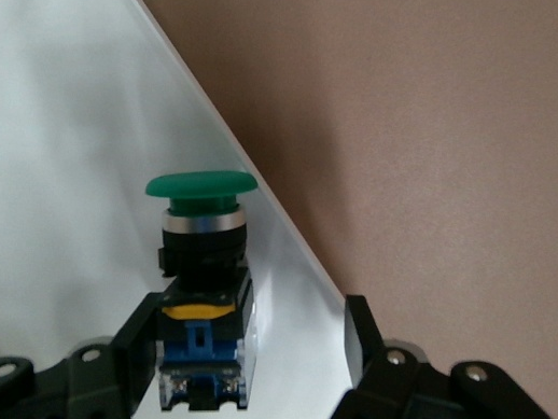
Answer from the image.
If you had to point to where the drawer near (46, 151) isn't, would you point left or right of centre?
Right.
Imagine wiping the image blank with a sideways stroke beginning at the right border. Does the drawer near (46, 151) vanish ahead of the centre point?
No.
